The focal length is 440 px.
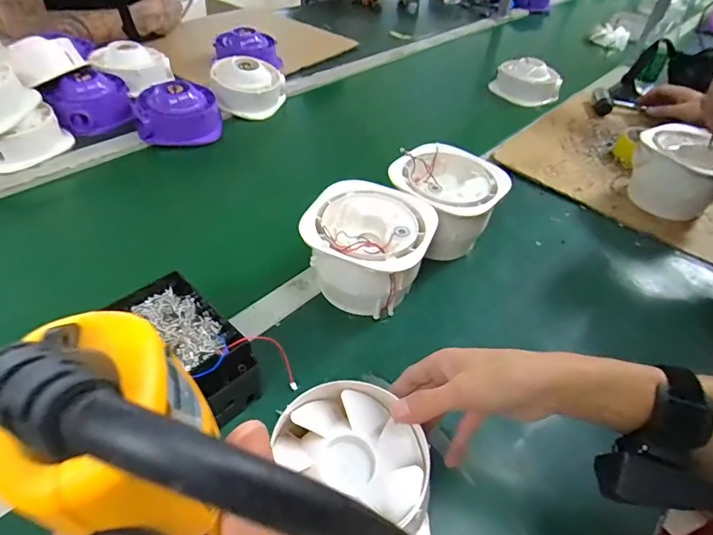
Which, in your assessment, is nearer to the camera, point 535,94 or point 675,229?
point 675,229

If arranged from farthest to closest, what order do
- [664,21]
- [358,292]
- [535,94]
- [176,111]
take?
1. [664,21]
2. [535,94]
3. [176,111]
4. [358,292]

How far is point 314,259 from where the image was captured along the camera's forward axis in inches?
19.64

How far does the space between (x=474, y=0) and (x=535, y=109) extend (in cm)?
107.1

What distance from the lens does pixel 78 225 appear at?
81.5cm

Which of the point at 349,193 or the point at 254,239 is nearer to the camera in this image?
the point at 349,193

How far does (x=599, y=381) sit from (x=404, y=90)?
151.7 centimetres

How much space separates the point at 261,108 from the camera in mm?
865

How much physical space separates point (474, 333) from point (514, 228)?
0.654ft

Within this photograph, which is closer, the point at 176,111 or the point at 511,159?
the point at 176,111

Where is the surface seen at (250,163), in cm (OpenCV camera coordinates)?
(-24.0, -23.5, 100.5)

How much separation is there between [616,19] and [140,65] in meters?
1.760

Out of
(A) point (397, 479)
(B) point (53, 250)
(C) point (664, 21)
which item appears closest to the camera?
(A) point (397, 479)

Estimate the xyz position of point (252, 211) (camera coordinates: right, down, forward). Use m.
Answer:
(-0.246, -0.131, 1.045)

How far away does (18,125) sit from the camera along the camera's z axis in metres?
0.659

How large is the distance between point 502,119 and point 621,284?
0.696m

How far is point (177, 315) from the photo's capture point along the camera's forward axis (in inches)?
16.61

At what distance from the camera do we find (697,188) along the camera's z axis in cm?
65.6

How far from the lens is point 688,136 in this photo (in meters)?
0.680

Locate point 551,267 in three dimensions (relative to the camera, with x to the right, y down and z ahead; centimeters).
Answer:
(27.0, 0.0, 61.5)

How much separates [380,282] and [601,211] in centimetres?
45.7

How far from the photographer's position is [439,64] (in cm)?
151.4

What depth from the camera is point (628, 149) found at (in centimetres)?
82.6
